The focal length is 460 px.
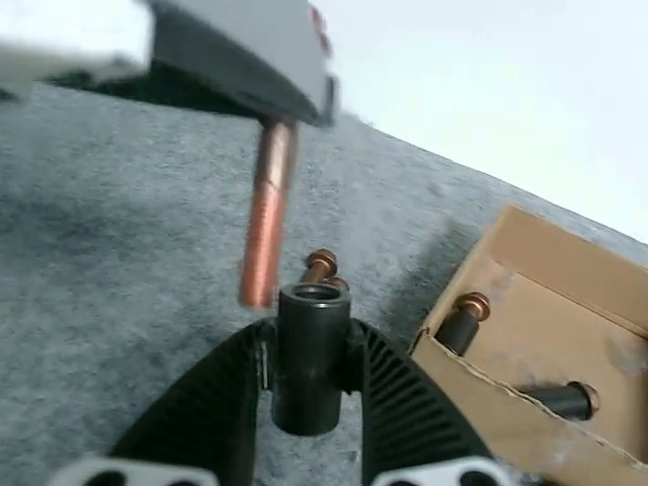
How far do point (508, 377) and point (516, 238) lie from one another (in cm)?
11.2

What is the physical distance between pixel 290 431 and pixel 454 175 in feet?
1.27

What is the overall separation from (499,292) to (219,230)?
0.20m

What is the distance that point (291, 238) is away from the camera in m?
0.32

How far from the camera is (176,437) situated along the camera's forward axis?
0.08 metres

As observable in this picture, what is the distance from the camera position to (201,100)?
0.361 feet

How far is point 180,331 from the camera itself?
23.7 centimetres

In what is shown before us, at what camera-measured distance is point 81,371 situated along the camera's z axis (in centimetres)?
20.8

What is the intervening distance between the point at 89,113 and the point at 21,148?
0.08 meters

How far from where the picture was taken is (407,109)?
0.49 metres

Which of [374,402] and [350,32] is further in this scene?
[350,32]

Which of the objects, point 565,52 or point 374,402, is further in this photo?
point 565,52

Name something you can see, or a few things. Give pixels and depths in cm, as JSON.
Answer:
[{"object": "sleeve", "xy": [309, 356], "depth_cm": 11.2}, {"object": "tilted bolt", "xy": [268, 213], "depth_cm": 10.9}]

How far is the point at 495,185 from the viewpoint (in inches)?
18.36

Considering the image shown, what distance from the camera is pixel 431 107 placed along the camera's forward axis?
1.558 ft

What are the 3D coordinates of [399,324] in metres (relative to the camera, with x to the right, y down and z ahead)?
(0.039, 0.050, 0.280)

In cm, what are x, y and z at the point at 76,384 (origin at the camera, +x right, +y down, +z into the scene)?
(-11.5, 6.2, 20.3)

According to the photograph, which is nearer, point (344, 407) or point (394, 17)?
point (344, 407)
